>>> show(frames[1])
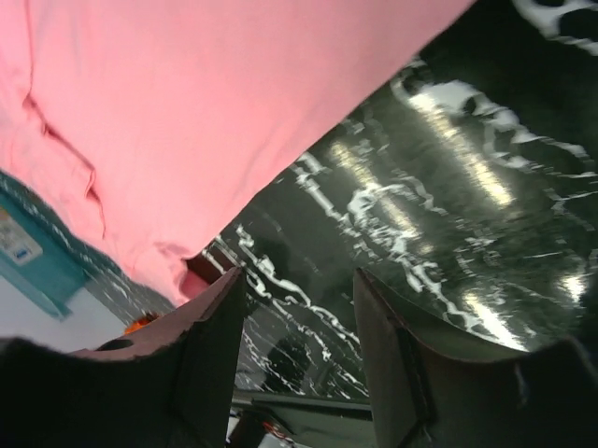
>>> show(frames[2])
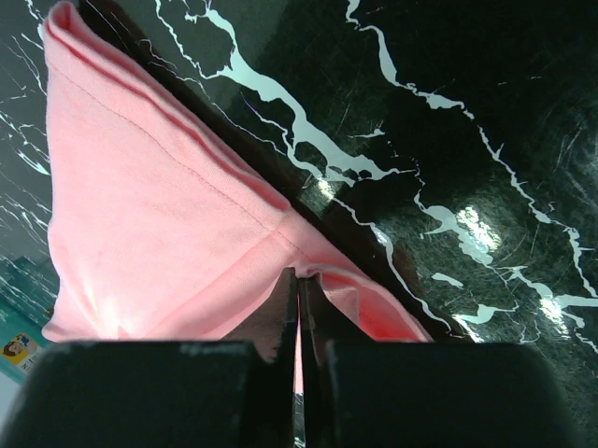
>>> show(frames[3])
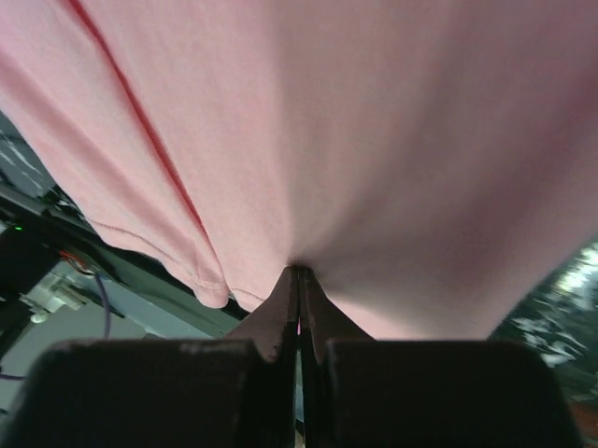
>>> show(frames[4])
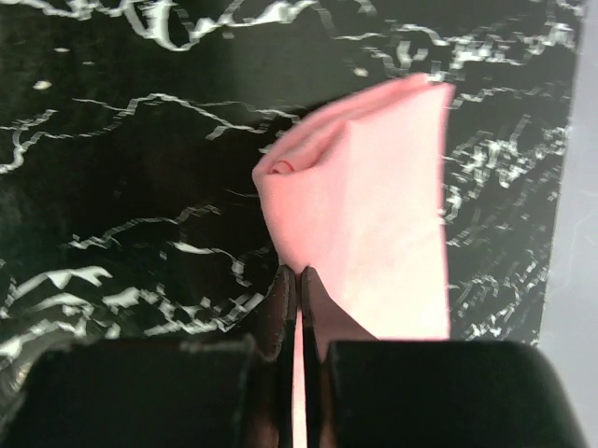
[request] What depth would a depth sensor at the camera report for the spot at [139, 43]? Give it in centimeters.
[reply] That's 15.2 cm.
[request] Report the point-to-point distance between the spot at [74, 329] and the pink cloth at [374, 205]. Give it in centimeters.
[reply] They're about 18.0 cm apart.
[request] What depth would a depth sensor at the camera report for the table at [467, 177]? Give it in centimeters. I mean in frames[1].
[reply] About 17.6 cm.
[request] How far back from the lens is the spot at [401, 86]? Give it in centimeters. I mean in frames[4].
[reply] Around 25.0 cm.
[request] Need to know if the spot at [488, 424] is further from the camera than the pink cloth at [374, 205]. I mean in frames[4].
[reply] No.
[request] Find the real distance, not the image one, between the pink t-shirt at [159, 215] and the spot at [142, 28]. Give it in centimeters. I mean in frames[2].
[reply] I get 9.9 cm.
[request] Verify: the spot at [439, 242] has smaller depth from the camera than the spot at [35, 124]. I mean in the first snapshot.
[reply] Yes.
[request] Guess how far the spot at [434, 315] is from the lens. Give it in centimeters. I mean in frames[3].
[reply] Somewhere near 12.7 cm.
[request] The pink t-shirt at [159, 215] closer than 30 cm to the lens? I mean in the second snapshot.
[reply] Yes.
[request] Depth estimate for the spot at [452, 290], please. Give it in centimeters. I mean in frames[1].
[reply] That's 23.0 cm.
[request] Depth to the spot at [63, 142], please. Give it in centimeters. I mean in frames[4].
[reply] It's 14.2 cm away.
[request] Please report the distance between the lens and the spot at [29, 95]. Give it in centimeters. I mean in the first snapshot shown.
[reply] It's roughly 35.7 cm from the lens.
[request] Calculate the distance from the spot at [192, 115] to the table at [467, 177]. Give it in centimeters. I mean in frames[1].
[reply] ~18.1 cm
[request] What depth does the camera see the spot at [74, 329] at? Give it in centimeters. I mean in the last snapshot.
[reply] Its depth is about 15.8 cm.
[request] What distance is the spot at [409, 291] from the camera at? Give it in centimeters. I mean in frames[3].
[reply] Close to 12.5 cm.
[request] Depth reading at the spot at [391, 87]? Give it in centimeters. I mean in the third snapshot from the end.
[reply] That's 10.0 cm.
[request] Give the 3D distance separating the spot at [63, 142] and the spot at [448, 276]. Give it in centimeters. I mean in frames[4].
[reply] It's about 34.3 cm.
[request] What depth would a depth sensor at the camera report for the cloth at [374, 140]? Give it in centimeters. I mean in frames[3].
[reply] Estimated at 8.5 cm.
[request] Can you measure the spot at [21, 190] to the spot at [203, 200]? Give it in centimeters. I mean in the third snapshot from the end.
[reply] ~20.3 cm
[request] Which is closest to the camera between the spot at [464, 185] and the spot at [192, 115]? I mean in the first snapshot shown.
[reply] The closer one is the spot at [464, 185].
